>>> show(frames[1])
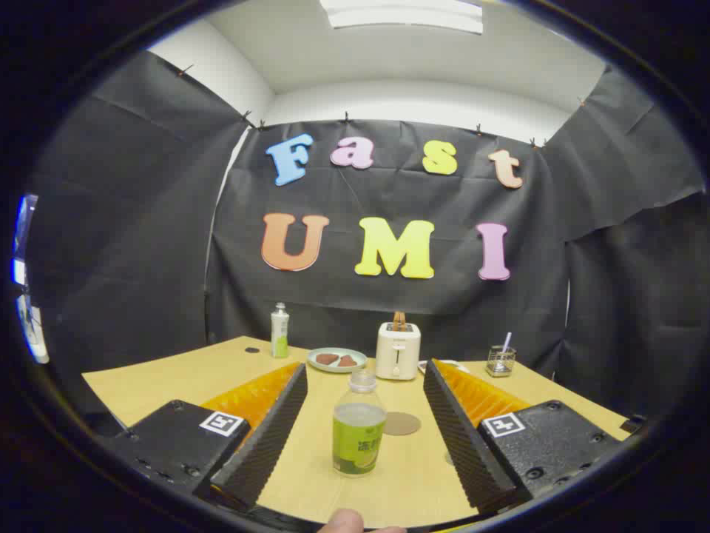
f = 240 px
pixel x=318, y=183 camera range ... 108.9 cm
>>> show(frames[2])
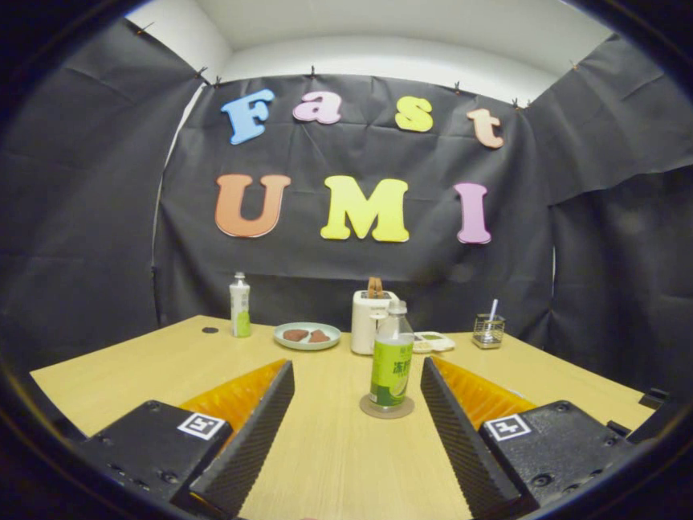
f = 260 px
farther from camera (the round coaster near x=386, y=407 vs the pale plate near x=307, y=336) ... the pale plate
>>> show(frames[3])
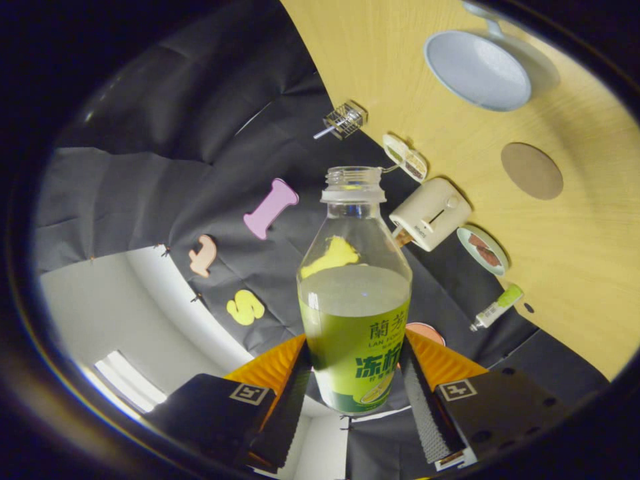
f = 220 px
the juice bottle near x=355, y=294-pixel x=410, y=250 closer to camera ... the juice bottle near x=355, y=294
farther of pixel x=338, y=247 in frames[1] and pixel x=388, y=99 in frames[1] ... pixel x=388, y=99 in frames[1]
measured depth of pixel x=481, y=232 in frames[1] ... 97.6 cm
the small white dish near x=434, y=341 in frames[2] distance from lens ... 68.9 cm
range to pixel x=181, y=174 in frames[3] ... 91.4 cm
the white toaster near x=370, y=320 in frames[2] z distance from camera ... 61.3 cm
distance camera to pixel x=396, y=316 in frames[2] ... 36.9 cm
